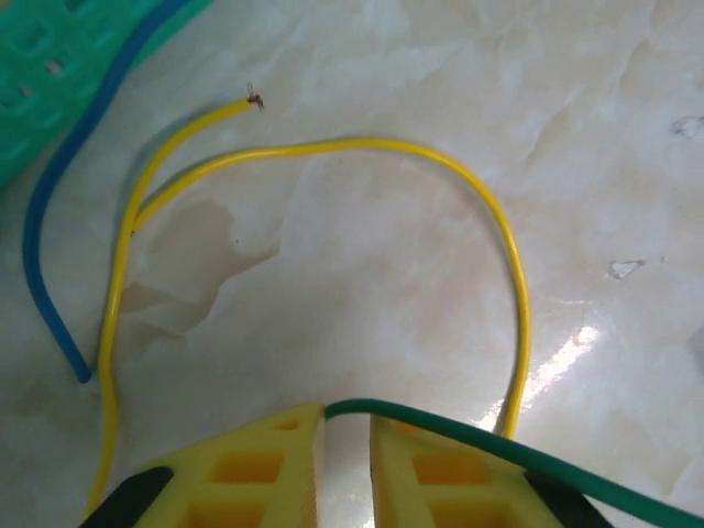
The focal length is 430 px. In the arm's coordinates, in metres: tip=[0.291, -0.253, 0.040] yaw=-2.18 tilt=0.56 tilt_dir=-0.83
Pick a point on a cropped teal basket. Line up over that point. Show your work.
Cropped teal basket: pixel (45, 66)
Where the gripper would land: (335, 399)
Error right in the picture ~ -0.078 m
Error up in the picture ~ 0.089 m
Picture right, in the arm's axes = (cos(yaw), sin(yaw)) = (cos(-2.18), sin(-2.18)) = (-0.572, -0.820)
Picture up, in the arm's axes = (-sin(yaw), cos(yaw)) = (0.820, -0.572)
Move = error right * picture right + error up * picture up = -0.078 * (-0.572, -0.820) + 0.089 * (0.820, -0.572) = (0.118, 0.013) m
New position = tip + move = (0.291, -0.253) + (0.118, 0.013) = (0.409, -0.240) m
Length of the move = sqrt(0.118**2 + 0.013**2) = 0.119 m
Lined up before moving (within 0.02 m)? 0.119 >= 0.02, so no
